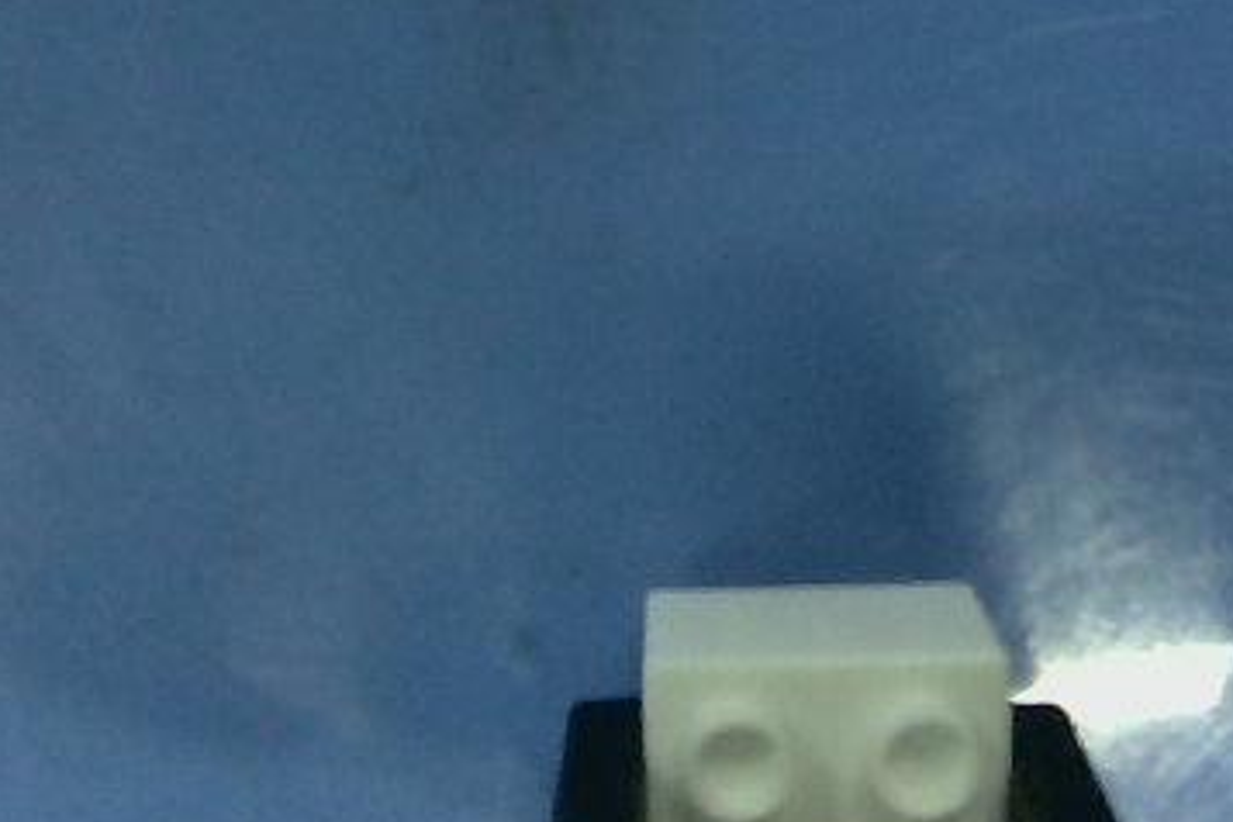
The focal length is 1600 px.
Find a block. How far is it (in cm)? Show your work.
Position in the image: (820, 720)
Opposite edges: (647, 797), (1003, 797)
Span in pixels = 1003 - 647 = 356 px
Actual span ≈ 3.1 cm
Depth = focal length · actual span / span in pixels = 1600 · 3.1 / 356 = 13.9 cm
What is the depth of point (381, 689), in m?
0.16
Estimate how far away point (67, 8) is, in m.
0.15
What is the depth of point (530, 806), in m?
0.16
